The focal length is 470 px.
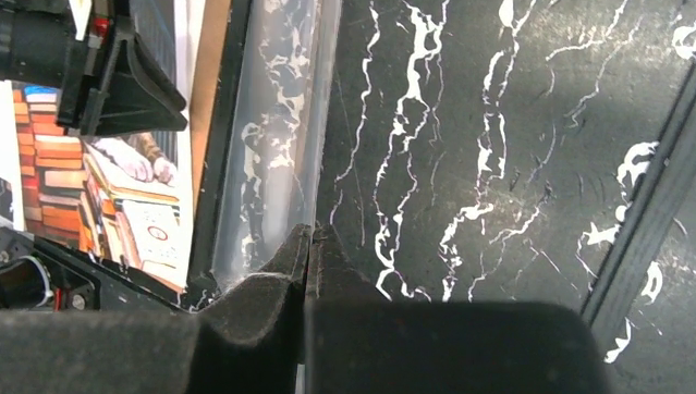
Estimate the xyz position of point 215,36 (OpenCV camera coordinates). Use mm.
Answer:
(-115, -139, 400)

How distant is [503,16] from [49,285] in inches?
23.07

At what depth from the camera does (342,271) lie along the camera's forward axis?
102 mm

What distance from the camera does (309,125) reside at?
1.249ft

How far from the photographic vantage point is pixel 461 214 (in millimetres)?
345

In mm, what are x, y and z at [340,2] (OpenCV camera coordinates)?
(-6, -146, 347)

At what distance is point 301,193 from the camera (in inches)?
15.73

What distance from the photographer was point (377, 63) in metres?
0.35

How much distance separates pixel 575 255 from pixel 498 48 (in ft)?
0.48

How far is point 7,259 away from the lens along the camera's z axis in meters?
0.61

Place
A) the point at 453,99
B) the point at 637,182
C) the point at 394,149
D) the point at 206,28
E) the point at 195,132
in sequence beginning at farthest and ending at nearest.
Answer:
the point at 195,132 > the point at 206,28 > the point at 394,149 > the point at 453,99 > the point at 637,182

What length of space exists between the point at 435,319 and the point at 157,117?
1.248ft

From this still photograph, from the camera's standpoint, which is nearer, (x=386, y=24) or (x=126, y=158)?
(x=386, y=24)

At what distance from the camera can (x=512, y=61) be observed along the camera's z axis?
0.31 m

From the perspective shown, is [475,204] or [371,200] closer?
[475,204]

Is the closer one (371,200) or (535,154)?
(535,154)

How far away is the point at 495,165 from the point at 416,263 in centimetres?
9.7

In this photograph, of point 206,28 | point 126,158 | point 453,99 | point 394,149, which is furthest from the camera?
point 126,158

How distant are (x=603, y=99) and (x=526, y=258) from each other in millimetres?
116

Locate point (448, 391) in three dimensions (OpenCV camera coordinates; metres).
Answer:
(0.006, 0.012, 0.031)

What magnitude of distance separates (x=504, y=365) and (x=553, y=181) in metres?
0.31

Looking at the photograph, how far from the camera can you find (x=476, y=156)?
0.33 meters

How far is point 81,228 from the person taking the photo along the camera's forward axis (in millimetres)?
534
